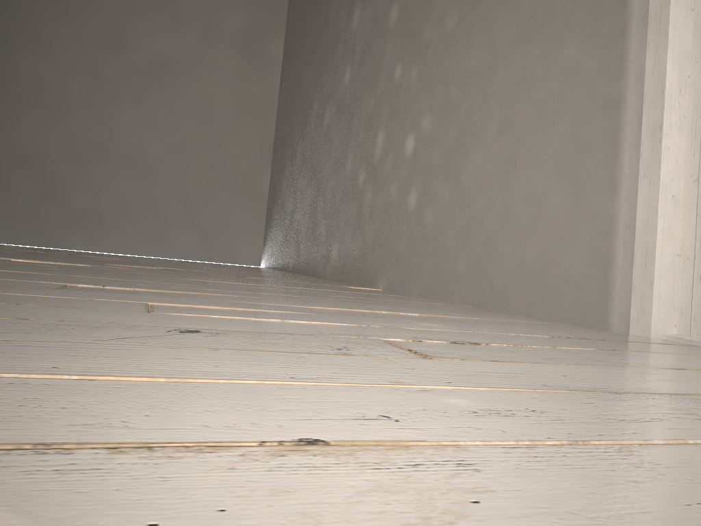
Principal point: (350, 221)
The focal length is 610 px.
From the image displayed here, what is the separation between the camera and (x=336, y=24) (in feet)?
13.0

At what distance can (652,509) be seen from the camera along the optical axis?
278 mm

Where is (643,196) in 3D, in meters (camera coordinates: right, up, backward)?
(0.68, 0.06, -1.40)

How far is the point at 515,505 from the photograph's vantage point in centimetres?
27

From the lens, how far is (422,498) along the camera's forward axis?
27cm

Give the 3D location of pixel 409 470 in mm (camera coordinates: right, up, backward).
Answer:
(29, -124, -301)

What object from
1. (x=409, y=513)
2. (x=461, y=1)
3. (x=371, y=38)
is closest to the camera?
(x=409, y=513)

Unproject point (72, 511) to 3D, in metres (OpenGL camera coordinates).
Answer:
(-0.10, -0.11, -0.22)

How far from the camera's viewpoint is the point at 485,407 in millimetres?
464

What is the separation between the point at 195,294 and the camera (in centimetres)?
137

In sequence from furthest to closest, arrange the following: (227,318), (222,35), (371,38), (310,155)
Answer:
(222,35) → (310,155) → (371,38) → (227,318)

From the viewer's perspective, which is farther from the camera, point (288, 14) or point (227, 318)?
point (288, 14)

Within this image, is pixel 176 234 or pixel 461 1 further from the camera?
pixel 176 234

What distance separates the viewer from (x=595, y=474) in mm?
323

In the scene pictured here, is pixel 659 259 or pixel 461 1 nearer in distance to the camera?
pixel 659 259

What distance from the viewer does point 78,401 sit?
1.22 feet

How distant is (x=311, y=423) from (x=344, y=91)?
133 inches

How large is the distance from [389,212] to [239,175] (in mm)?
3065

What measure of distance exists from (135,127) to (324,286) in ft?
11.4

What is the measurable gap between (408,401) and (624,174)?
114 centimetres

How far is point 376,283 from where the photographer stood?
2794mm

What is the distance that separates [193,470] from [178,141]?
5368mm

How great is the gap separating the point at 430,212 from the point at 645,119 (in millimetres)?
1023
